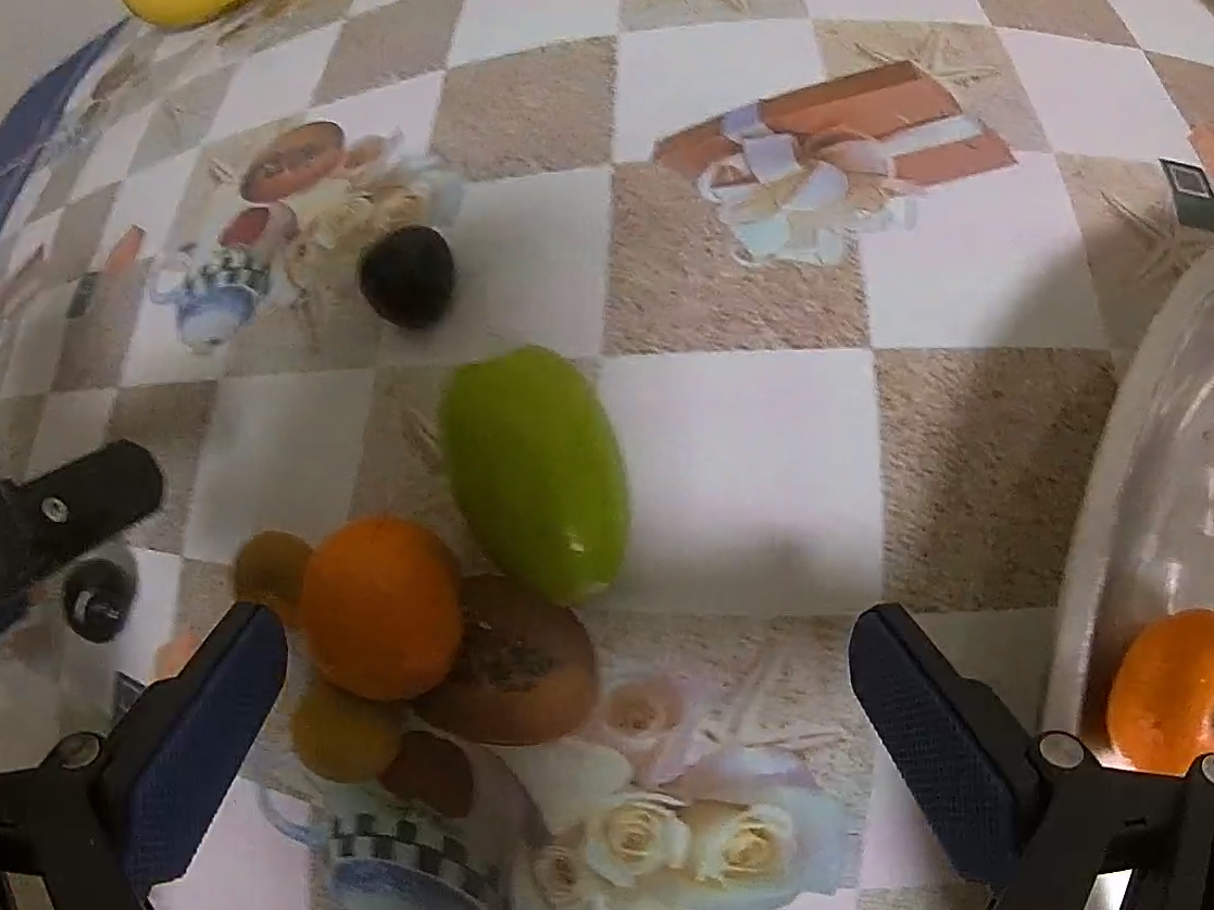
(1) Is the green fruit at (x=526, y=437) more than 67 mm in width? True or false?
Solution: False.
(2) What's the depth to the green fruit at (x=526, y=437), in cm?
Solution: 12.7 cm.
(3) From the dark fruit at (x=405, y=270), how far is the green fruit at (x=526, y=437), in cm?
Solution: 6.9 cm.
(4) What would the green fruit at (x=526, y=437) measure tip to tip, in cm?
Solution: 5.1 cm.
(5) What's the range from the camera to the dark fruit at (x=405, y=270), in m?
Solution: 0.169 m.
